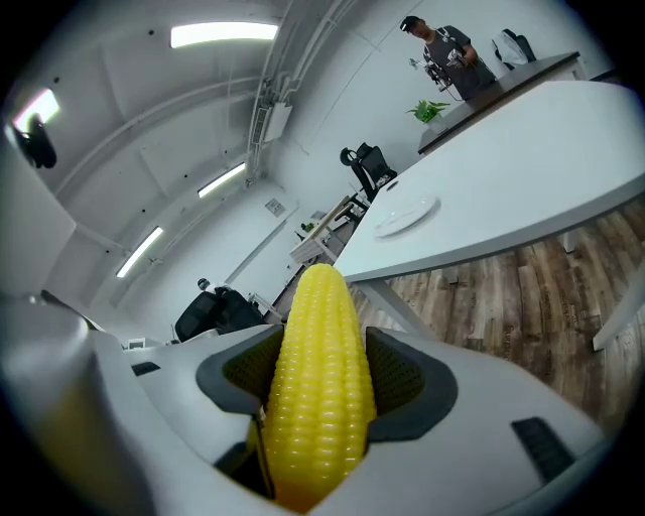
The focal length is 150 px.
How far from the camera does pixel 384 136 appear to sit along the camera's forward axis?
219.3 centimetres

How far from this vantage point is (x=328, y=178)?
3.582m

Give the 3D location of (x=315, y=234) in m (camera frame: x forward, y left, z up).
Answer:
(1.883, 0.099, 0.219)

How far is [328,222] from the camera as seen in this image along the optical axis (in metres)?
2.009

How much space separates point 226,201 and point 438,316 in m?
5.173

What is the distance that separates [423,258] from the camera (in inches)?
7.71

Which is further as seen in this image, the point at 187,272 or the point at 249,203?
the point at 249,203

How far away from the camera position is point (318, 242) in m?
1.873

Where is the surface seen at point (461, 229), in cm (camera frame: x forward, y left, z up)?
(16.7, -18.8, 3.1)

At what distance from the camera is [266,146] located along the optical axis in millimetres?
3481

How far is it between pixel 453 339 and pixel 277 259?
4.310m

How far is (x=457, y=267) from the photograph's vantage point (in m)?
0.861

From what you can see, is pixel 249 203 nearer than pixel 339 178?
No

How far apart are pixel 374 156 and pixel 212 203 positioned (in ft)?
13.557

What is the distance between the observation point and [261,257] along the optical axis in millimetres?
4179

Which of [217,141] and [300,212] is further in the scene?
[300,212]

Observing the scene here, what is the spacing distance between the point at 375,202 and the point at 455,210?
472 millimetres

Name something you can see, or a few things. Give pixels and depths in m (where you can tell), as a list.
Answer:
- corn cob (320,388)
- plate (405,214): 0.322 m
